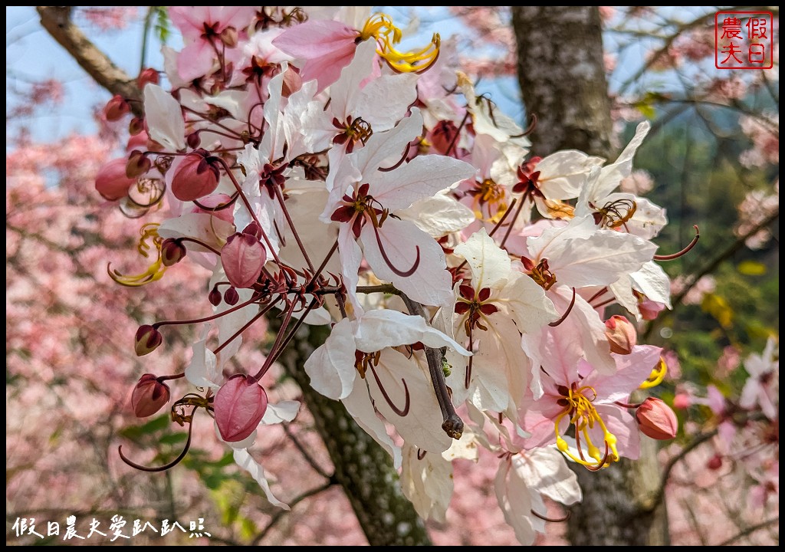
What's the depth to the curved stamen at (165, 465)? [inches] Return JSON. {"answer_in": 11.1}
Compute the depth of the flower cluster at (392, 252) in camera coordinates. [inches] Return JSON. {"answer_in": 11.1}
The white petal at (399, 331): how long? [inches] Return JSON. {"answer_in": 1.5}
